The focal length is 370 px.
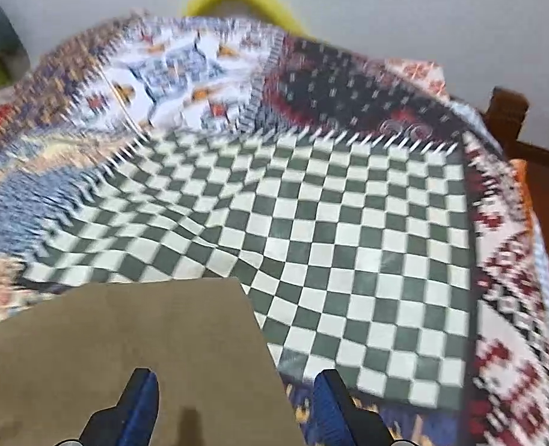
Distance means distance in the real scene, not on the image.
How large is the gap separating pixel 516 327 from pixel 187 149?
284 mm

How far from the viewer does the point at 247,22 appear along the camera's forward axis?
19.00 inches

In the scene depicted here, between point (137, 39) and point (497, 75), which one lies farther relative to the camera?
point (497, 75)

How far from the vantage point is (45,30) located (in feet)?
3.781

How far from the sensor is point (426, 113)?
0.321 meters

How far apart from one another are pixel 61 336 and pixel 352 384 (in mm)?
150

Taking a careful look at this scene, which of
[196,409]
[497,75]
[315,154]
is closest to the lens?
[196,409]

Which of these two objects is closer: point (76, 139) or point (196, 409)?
point (196, 409)

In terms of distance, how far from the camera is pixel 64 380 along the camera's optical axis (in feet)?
0.468

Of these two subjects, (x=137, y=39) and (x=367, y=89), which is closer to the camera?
(x=367, y=89)

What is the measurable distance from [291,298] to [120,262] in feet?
0.342

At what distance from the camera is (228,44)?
1.464 ft

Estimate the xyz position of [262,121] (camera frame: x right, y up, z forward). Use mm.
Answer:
(-10, 96, 340)

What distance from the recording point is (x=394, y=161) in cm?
28.6

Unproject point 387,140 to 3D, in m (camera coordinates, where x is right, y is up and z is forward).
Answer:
(0.096, 0.072, 0.303)

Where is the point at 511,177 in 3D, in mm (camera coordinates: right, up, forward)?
(211, 50, 283)

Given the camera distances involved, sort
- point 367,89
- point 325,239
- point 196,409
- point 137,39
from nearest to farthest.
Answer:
point 196,409
point 325,239
point 367,89
point 137,39

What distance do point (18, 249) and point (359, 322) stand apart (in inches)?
9.22

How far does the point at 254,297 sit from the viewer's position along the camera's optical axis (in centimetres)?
22.0

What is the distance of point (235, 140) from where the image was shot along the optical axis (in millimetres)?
323

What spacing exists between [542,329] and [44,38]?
5.554ft

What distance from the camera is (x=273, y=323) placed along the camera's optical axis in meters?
0.208

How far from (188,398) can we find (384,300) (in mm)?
131
